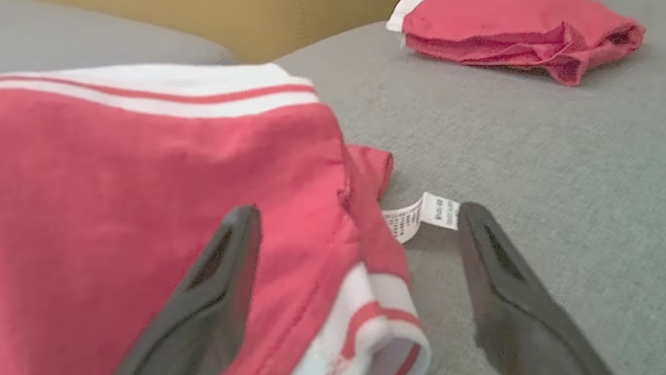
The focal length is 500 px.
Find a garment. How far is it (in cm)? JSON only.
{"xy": [489, 22], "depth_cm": 36.7}
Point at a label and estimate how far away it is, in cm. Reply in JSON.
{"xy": [434, 210], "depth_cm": 20.1}
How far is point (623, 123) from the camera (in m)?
0.288
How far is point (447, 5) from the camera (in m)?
0.389
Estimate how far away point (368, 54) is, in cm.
41.8
